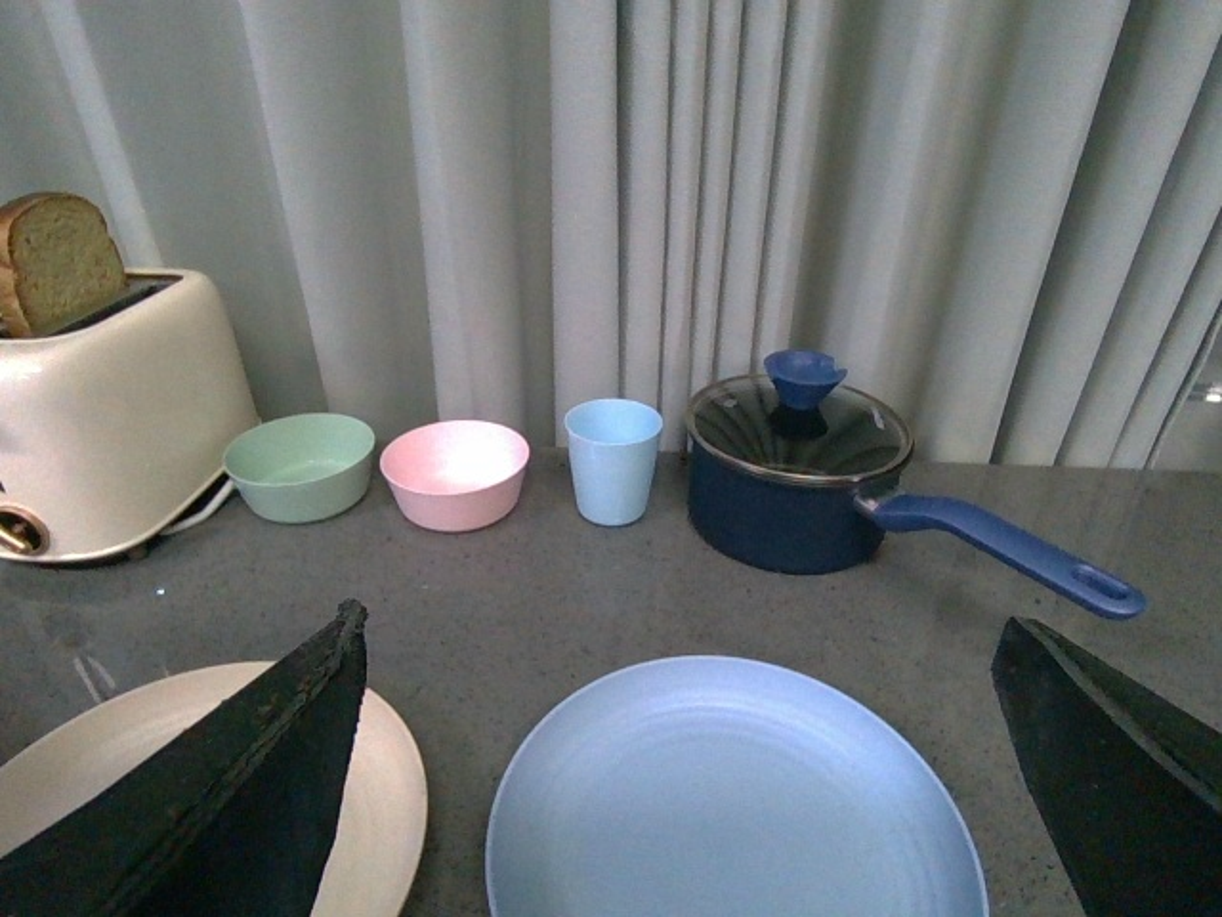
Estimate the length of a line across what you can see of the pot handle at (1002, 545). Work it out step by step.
Physical size ≈ 17.4 cm
Opposite edges: (870, 493), (1145, 603)
Apparent size = √((1145 − 870)² + (603 − 493)²) = 296 px
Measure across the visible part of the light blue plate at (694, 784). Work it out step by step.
Physical size ≈ 21.8 cm
Opposite edges: (499, 787), (944, 787)
Apparent size = 944 − 499 = 445 px
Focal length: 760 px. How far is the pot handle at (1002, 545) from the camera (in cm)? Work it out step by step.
Distance from the camera = focal length × physical size / apparent size = 760 × 17.4 / 296 = 44.7 cm
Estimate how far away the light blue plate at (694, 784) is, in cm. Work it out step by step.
Distance from the camera = focal length × physical size / apparent size = 760 × 21.8 / 445 = 37.2 cm
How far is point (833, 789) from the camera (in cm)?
39.3
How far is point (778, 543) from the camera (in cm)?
54.3
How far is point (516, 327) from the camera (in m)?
0.661
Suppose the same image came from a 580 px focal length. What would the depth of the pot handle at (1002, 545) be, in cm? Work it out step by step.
Distance from the camera = focal length × physical size / apparent size = 580 × 17.4 / 296 = 34.1 cm
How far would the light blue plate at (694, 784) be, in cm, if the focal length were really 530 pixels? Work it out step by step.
Distance from the camera = focal length × physical size / apparent size = 530 × 21.8 / 445 = 26.0 cm
